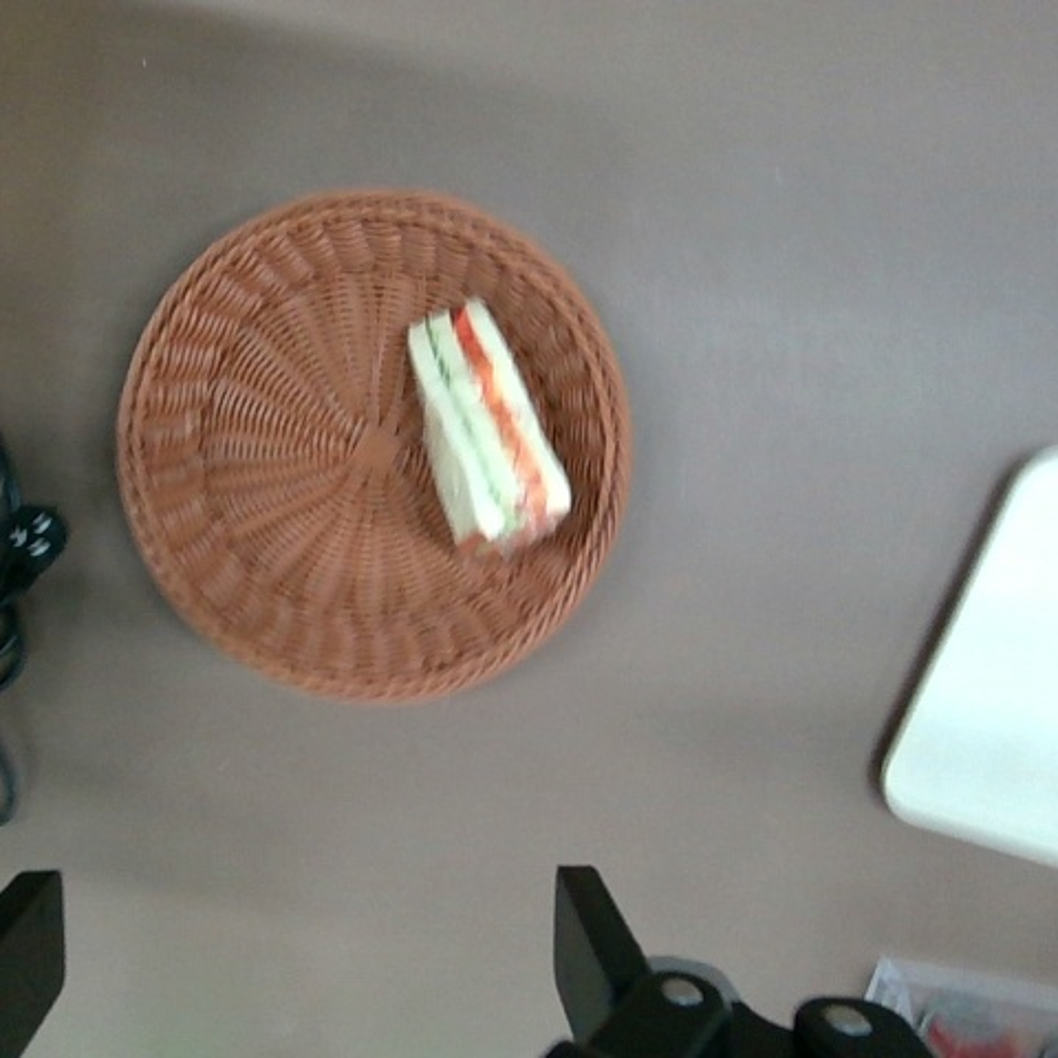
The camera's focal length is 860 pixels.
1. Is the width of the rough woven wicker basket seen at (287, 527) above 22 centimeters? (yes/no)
yes
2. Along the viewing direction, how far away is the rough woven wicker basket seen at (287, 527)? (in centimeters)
52.6 centimeters
